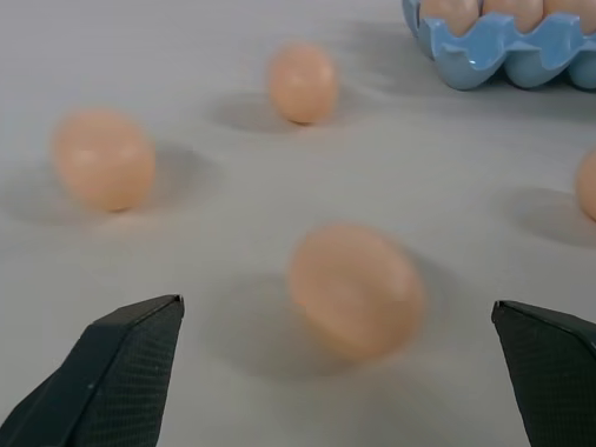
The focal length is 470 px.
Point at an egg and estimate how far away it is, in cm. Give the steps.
Location: (355, 285)
Opposite edges: (308, 321), (407, 257)
Span in the image = sqrt((407 - 308)^2 + (321 - 257)^2) = 118 px
Actual span: about 3.6 cm
Distance from the camera = focal length * actual span / span in the image = 470 * 3.6 / 118 = 14.3 cm
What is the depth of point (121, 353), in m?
0.070
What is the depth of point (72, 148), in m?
0.184
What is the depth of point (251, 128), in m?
0.244
